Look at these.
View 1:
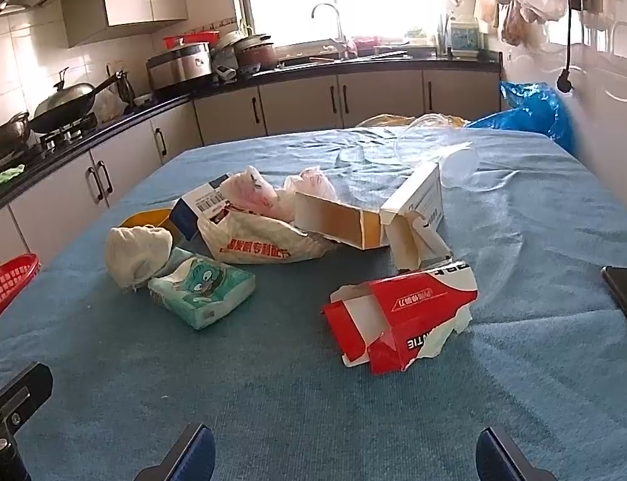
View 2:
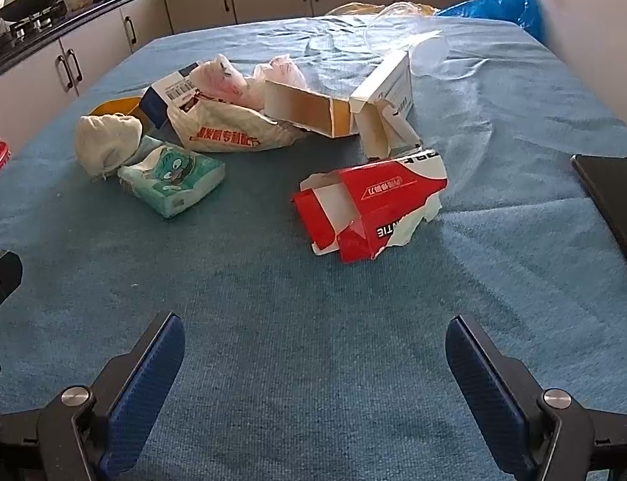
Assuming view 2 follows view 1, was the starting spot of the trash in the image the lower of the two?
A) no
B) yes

B) yes

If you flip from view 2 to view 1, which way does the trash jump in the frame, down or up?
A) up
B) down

B) down

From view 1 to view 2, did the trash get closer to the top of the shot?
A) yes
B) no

A) yes

